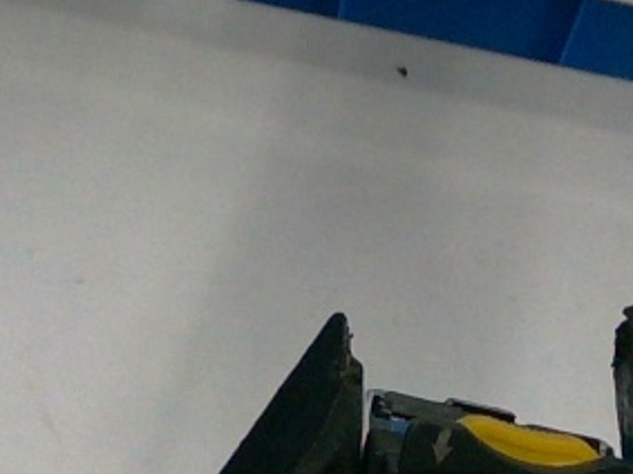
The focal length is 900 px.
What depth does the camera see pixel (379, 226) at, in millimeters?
About 376 millimeters.
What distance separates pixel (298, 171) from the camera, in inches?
About 15.4 inches.
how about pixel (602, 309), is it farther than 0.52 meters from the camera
No.
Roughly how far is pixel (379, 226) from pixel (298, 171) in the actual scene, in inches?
About 1.7 inches.
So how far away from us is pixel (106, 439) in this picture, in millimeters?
About 326 millimeters.
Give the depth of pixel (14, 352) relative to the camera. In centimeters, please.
About 34.3 centimeters.
